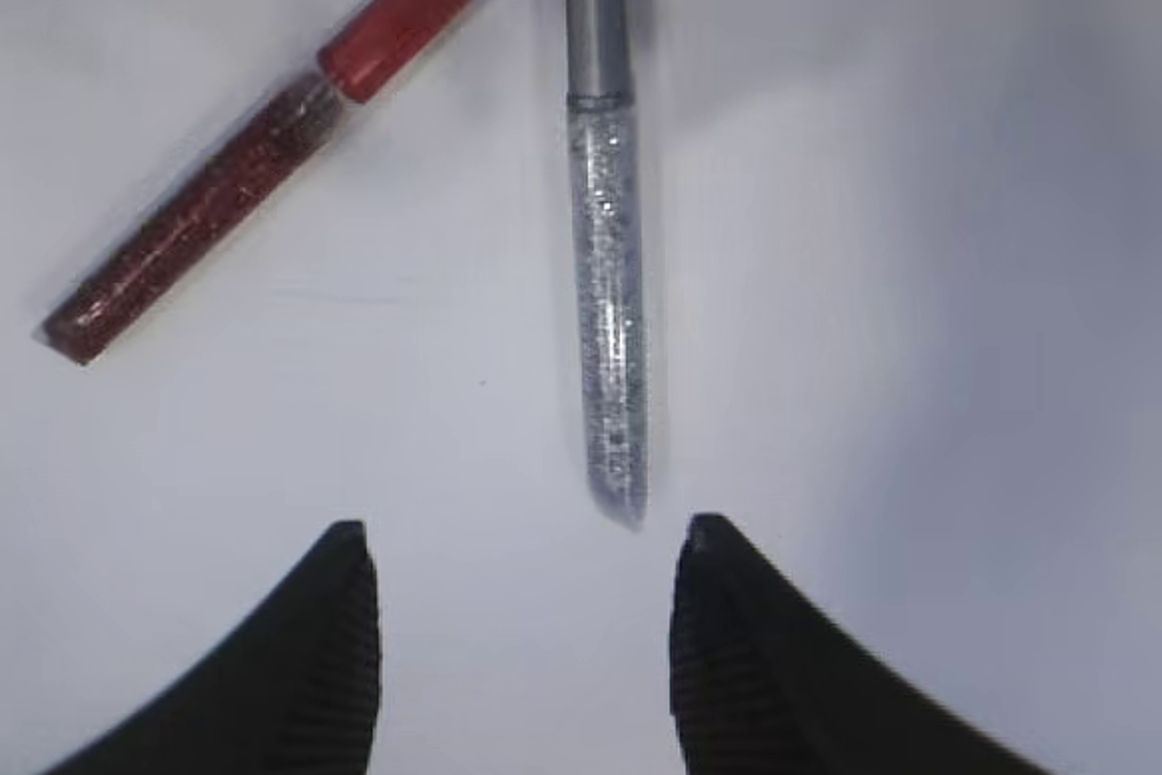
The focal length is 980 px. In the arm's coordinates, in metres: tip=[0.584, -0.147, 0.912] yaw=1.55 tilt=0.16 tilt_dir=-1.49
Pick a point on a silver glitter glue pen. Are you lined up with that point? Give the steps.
Silver glitter glue pen: at (600, 90)
Where the gripper would land: (582, 260)
Error right in the picture ≈ 0.002 m
Error up in the picture ≈ 0.036 m
Picture right, in the arm's axes = (cos(yaw), sin(yaw)) = (cos(1.55), sin(1.55)) = (0.021, 1.000)
Picture up, in the arm's axes = (-sin(yaw), cos(yaw)) = (-1.000, 0.021)
Move = error right * picture right + error up * picture up = 0.002 * (0.021, 1.000) + 0.036 * (-1.000, 0.021) = (-0.036, 0.003) m
Goal = tip + move = (0.584, -0.147) + (-0.036, 0.003) = (0.548, -0.144) m
Length of the move = sqrt((-0.036)^2 + 0.003^2) = 0.036 m
Lined up (within 0.02 m)? 0.036 >= 0.02, so no
